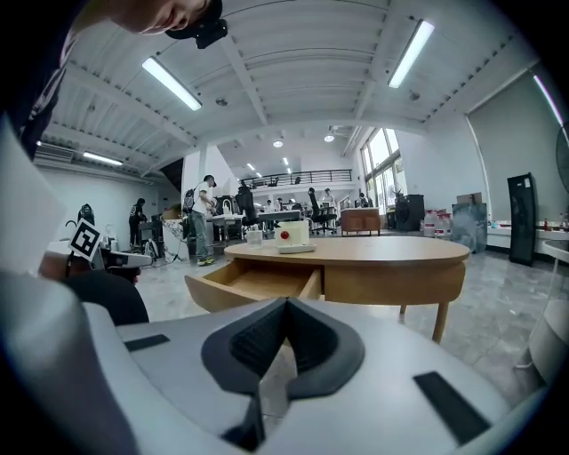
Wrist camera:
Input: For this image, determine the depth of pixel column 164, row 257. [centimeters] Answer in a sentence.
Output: From the lens, pixel column 164, row 257 is about 247 cm away.
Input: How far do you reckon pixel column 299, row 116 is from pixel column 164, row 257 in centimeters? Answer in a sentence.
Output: From pixel column 299, row 116 to pixel column 164, row 257 it is 434 cm.
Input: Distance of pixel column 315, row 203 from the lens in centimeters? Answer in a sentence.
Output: The camera sees pixel column 315, row 203 at a depth of 317 cm.
